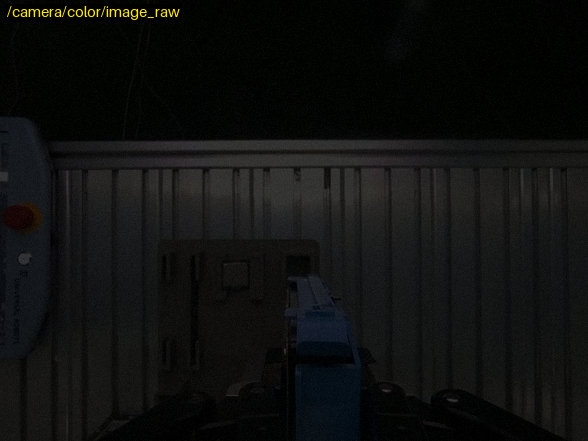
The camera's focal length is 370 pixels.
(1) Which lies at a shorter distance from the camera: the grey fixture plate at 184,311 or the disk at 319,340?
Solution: the disk
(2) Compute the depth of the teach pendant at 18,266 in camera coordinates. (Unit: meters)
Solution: about 0.439 meters
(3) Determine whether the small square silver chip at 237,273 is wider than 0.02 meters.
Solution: yes
